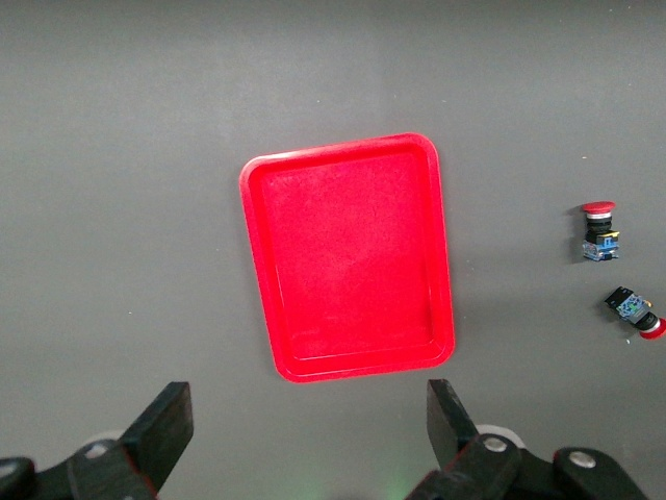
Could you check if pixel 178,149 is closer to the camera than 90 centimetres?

yes

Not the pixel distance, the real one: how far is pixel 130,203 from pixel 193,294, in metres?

approximately 0.157 metres

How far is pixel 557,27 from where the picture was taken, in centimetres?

approximately 51.5 centimetres

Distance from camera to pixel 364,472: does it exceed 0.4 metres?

yes

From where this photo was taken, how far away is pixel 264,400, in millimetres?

approximately 639 millimetres

